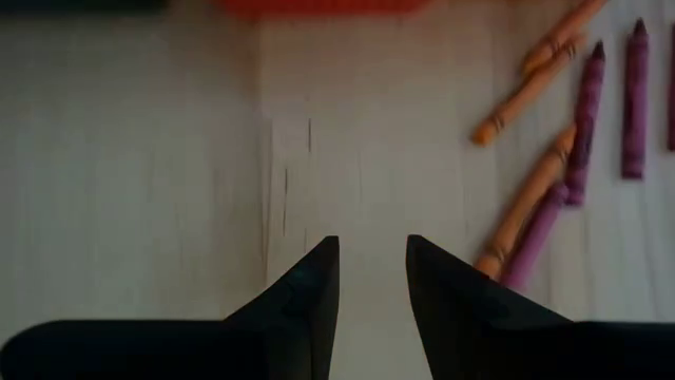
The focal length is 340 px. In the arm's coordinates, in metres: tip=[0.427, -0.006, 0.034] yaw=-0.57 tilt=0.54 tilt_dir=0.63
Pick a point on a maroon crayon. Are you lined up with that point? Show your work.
Maroon crayon: at (594, 69)
Spot straight below the gripper: (347, 246)
Error right in the image ≈ 0.134 m
Error up in the image ≈ 0.094 m
Image right, in the arm's axes = (cos(yaw), sin(yaw)) = (cos(-0.57), sin(-0.57)) = (0.842, -0.540)
Image up, in the arm's axes = (-sin(yaw), cos(yaw)) = (0.540, 0.842)
Move = error right × image right + error up × image up = 0.134 × (0.842, -0.540) + 0.094 × (0.540, 0.842) = (0.164, 0.007) m
New position = tip + move = (0.427, -0.006) + (0.164, 0.007) = (0.591, 0.001) m
Distance to move = √(0.164² + 0.007²) = 0.164 m
Lined up (within 0.02 m)? 0.164 ≥ 0.02, so no
